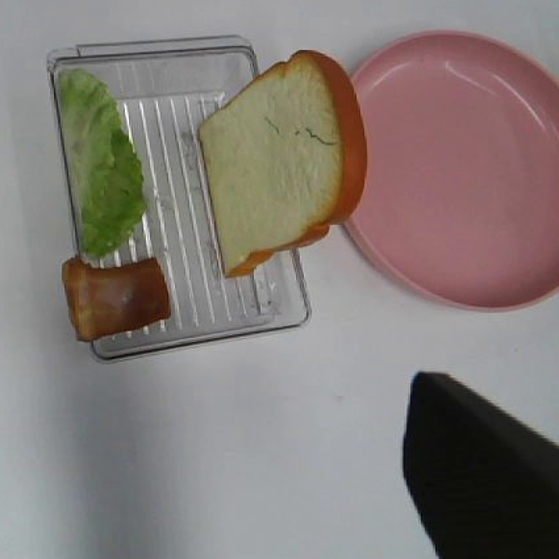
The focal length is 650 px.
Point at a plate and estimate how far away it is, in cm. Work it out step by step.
Location: (480, 211)
Opposite edges: (470, 307), (484, 37)
Size in pixels = √((484 − 470)² + (307 − 37)²) = 270 px
Actual size ≈ 20.3 cm
Depth = focal length × actual size / size in pixels = 650 × 20.3 / 270 = 48.9 cm
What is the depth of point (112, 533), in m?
0.384
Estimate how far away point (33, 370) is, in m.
0.396
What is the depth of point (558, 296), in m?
0.481
